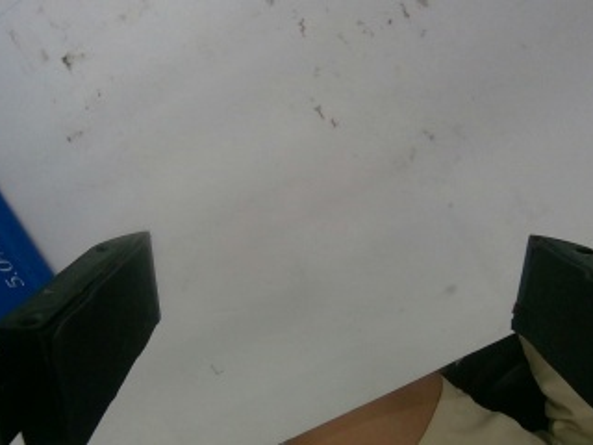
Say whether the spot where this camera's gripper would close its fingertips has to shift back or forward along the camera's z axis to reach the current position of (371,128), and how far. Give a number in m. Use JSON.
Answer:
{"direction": "forward", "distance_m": 0.105}

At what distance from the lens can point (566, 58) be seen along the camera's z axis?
0.679 ft

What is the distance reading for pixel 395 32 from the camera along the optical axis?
21.1cm

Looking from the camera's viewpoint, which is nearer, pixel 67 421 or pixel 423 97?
pixel 67 421

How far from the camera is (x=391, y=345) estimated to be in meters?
0.236

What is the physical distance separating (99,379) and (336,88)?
0.609 feet

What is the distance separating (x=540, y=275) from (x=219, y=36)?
197 mm

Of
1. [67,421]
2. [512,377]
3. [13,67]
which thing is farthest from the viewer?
[512,377]

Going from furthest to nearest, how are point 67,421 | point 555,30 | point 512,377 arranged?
point 512,377 > point 555,30 > point 67,421

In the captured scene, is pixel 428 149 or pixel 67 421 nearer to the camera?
pixel 67 421

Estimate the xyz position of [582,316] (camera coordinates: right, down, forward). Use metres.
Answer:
(0.053, 0.017, 0.073)

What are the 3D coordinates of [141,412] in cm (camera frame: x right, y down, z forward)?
(-9.9, 12.1, 25.4)

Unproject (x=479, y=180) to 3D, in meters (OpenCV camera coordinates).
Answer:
(0.099, -0.023, 0.219)

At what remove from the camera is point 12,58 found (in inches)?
8.94

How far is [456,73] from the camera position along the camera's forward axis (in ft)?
0.695

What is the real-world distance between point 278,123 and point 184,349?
0.147m

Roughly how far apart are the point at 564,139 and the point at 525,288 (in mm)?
164

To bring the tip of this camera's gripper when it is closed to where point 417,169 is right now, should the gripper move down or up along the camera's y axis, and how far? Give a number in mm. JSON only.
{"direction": "up", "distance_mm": 37}

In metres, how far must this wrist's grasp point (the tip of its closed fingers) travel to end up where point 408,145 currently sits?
0.127

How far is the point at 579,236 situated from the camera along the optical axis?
0.719 ft

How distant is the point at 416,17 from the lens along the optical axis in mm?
209

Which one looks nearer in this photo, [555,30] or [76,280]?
[76,280]

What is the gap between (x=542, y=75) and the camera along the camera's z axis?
8.22 inches

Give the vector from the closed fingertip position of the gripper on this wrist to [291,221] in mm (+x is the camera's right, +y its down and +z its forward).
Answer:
(-12, -8, 116)

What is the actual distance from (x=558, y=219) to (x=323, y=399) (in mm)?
169

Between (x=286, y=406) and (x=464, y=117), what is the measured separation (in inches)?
7.76

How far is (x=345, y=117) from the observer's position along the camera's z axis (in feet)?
0.719
